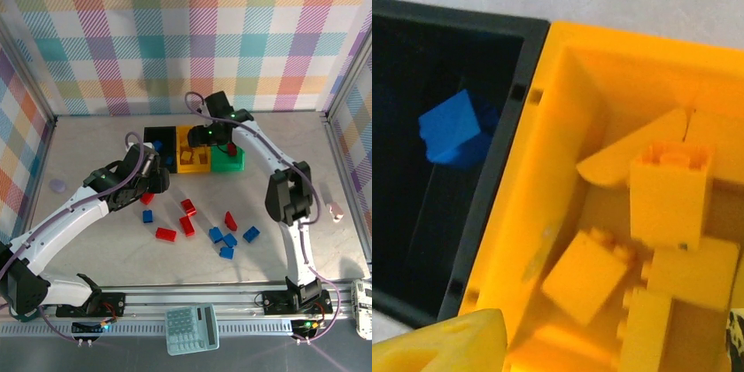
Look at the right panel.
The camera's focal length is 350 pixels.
forward fingertip travel left to the yellow bin @ (544, 159): 80mm.
the yellow bin @ (544, 159) left/right of gripper: Left.
fingers-to-yellow bin @ (544, 159) vertical offset, gripper frame: Up: 18mm.
